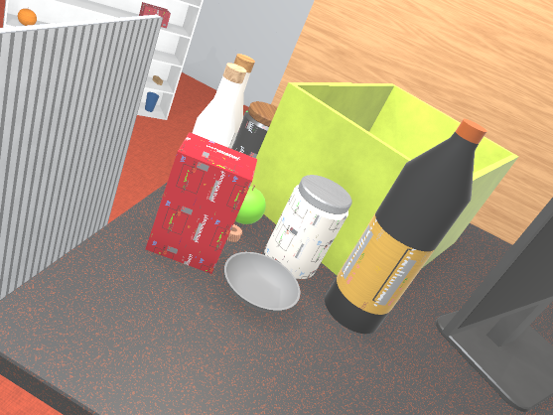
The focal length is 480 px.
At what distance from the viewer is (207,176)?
57.9 centimetres

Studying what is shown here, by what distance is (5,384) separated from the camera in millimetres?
1133

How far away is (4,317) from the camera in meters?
0.47

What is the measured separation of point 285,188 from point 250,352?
0.31 m

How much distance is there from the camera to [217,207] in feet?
1.97

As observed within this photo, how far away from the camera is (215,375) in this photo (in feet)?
1.71

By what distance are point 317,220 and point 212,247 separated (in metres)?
0.15

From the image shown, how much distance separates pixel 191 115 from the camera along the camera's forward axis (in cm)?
286.1

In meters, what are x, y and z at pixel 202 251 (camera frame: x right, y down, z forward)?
(-0.099, 0.059, 0.636)

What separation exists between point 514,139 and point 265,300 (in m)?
0.85

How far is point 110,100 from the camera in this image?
1176mm

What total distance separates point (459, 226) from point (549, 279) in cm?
33.2

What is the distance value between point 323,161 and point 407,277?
0.728ft

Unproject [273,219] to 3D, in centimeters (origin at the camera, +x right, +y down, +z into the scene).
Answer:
(-0.6, 2.1, 82.8)

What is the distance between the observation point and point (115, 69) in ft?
3.70

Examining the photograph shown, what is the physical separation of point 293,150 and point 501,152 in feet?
1.48

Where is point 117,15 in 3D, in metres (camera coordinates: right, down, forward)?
(-0.765, -0.924, 2.270)

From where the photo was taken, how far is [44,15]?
88.64 inches
